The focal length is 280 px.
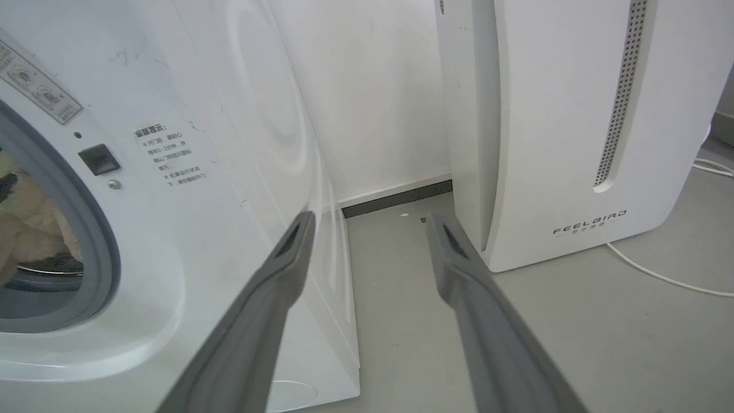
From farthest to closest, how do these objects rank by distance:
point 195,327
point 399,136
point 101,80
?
point 399,136
point 195,327
point 101,80

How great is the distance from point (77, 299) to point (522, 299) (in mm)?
677

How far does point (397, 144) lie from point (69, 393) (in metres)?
0.779

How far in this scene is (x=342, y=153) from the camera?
773 mm

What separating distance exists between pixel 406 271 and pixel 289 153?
0.406 meters

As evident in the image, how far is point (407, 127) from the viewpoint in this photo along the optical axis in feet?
2.452

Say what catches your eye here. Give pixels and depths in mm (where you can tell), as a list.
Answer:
- thin white cord [659, 275]
- tall white box [545, 115]: 380 mm

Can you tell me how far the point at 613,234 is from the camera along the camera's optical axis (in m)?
0.556

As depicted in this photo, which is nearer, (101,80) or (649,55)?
(101,80)

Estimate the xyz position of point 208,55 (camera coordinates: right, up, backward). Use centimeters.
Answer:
(-12.9, 12.3, -22.7)

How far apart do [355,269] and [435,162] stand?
0.379 m

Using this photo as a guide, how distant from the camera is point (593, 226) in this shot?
53.3 centimetres

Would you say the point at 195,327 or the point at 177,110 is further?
the point at 195,327

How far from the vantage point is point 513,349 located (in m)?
0.062

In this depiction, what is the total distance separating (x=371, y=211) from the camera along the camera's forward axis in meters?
0.891

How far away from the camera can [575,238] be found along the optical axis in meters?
0.548

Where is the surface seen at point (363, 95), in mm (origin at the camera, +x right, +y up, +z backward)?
(-5, 272, -696)

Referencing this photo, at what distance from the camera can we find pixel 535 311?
0.520 meters
